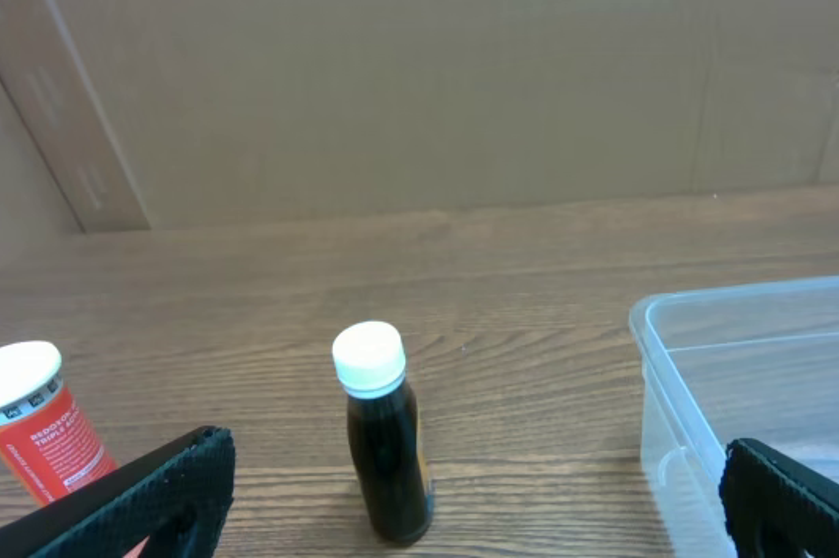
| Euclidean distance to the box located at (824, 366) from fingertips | 267 mm |
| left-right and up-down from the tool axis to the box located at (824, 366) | right by 192 mm, down by 96 mm |
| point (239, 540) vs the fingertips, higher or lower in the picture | lower |
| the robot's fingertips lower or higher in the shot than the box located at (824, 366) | lower |
